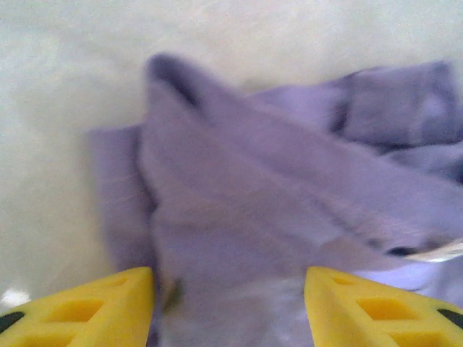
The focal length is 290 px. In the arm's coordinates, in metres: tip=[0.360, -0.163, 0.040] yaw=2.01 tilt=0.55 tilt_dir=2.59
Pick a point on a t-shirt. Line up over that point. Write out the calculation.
T-shirt: pixel (275, 203)
Going straight down, the gripper lands at: (229, 281)
Error right in the picture ~ 0.013 m
Error up in the picture ~ 0.026 m
Picture right, in the arm's axes = (cos(yaw), sin(yaw)) = (cos(2.01), sin(2.01)) = (-0.425, 0.905)
Picture up, in the arm's axes = (-sin(yaw), cos(yaw)) = (-0.905, -0.425)
Move = error right * picture right + error up * picture up = 0.013 * (-0.425, 0.905) + 0.026 * (-0.905, -0.425) = (-0.029, 0.001) m
Goal = tip + move = (0.360, -0.163) + (-0.029, 0.001) = (0.331, -0.162) m
Length of the move = sqrt((-0.029)**2 + 0.001**2) = 0.029 m
Lined up before moving (within 0.02 m)? 0.029 >= 0.02, so no
